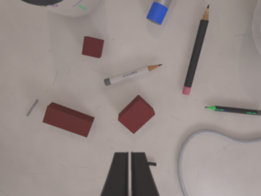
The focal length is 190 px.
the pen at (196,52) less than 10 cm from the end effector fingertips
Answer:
no
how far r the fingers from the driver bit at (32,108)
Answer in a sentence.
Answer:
The straight-line distance between the gripper tips and the driver bit at (32,108) is 23.3 cm.
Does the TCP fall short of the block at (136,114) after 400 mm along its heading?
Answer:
no
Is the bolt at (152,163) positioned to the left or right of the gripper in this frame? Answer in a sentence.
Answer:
Aligning the TCP with the bolt at (152,163) requires a shift to the right.
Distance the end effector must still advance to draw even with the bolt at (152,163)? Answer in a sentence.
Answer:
Depth-wise, along the approach, the bolt at (152,163) lies in front of the fingers by 18.2 cm.
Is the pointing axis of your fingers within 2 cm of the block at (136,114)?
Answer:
no
